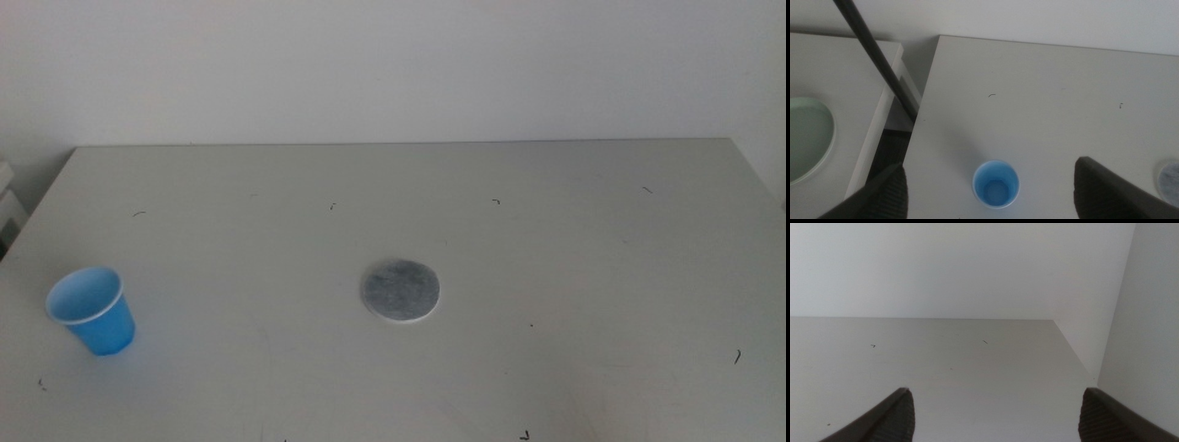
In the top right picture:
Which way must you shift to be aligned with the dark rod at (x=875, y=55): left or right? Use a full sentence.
To grasp the dark rod at (x=875, y=55), the jaws have to slide left.

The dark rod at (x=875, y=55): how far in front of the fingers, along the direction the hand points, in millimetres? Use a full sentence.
Measured along the approach axis, the fingertips are short of the dark rod at (x=875, y=55) by 327 millimetres.

